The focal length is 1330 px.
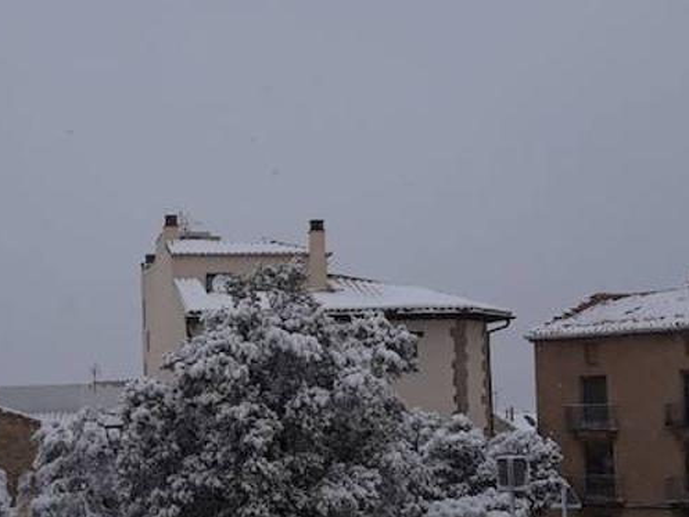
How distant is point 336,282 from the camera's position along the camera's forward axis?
49.6 m

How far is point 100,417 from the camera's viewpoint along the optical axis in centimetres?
2847

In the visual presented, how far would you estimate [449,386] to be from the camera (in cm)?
4661

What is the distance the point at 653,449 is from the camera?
52.0 meters

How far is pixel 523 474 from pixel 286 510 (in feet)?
13.8

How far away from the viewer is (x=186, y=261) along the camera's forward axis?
49031 mm

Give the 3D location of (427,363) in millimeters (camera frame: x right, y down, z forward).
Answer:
(2867, 3684, 46633)

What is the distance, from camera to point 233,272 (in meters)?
49.1

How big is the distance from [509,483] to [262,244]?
93.3 feet

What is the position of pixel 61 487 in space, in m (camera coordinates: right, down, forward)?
(-6.04, 4.87, 27.85)

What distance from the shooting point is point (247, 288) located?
25.8m

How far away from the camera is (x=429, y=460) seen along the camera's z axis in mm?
34334

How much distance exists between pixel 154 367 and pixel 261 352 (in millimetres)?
27733

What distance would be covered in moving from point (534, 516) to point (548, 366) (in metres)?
16.0

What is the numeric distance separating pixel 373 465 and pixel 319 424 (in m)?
1.62

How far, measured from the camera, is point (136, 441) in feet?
78.7

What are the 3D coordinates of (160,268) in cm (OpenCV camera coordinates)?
(-719, 37, 5161)
